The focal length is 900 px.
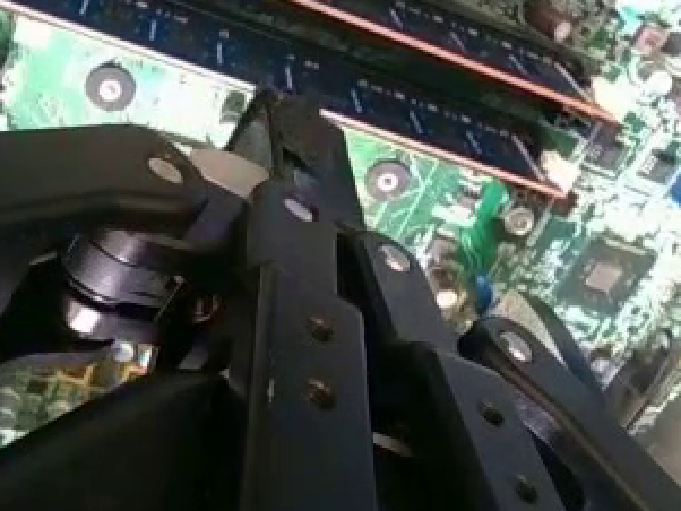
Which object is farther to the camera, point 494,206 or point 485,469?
point 494,206

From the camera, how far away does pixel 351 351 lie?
92mm

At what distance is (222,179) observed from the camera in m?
0.125

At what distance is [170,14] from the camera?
18.8 cm

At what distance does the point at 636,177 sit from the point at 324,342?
17.7 cm

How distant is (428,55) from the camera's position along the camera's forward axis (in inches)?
8.32

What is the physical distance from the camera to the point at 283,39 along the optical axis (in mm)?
202

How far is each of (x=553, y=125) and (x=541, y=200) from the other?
32 mm

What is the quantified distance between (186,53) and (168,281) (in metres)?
0.086

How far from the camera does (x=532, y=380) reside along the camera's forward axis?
4.47 inches

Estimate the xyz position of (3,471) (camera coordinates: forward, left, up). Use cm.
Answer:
(6.7, 2.6, -1.6)

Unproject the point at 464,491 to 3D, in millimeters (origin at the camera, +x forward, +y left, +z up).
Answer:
(84, -11, -21)

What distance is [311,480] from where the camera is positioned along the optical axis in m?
0.072

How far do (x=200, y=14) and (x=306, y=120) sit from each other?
0.063 meters

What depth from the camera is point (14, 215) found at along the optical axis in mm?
83

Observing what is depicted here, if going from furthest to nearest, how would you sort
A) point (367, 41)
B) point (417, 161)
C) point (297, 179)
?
point (417, 161) → point (367, 41) → point (297, 179)

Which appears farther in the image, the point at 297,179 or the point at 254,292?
the point at 297,179

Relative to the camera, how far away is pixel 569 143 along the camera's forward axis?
0.232 meters

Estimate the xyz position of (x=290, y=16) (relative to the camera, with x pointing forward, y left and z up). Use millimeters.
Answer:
(198, 11, 54)

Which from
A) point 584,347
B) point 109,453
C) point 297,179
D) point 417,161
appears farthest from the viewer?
point 584,347

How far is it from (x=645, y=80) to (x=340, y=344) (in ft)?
0.528

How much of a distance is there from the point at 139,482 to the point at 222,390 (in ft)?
0.051

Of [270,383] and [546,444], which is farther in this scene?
[546,444]
